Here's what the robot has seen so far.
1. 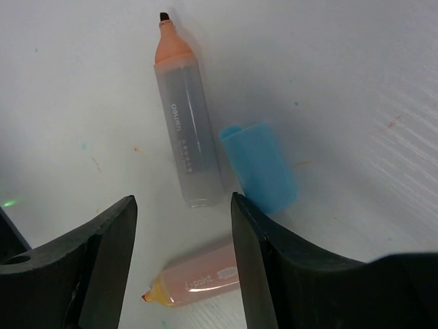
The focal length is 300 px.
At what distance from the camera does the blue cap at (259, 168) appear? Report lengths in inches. It's about 5.3 in away.
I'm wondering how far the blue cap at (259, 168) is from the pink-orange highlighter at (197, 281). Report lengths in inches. ~3.1 in
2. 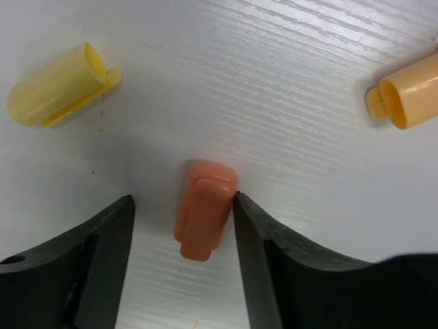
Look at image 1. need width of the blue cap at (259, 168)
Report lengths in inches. My estimate is 0.9 in.
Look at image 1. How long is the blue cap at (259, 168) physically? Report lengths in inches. That's around 1.6 in.
